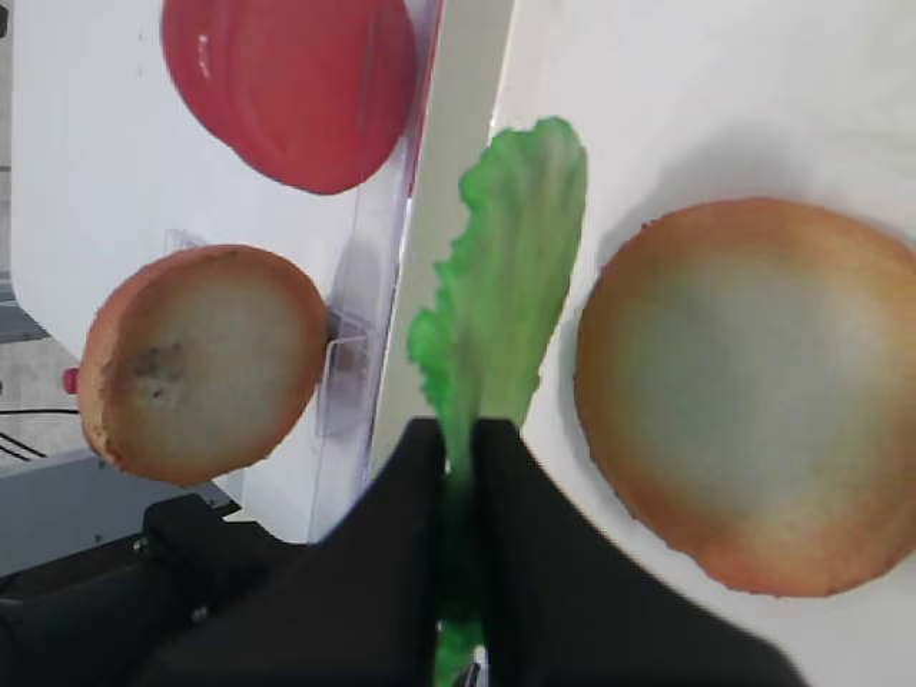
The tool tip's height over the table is 10 cm.
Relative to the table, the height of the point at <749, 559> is 2 cm.
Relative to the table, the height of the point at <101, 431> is 10 cm.
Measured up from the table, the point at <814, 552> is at 2 cm.
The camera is 19 cm above the table.
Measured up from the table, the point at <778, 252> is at 2 cm.
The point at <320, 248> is 0 cm above the table.
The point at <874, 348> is 2 cm above the table.
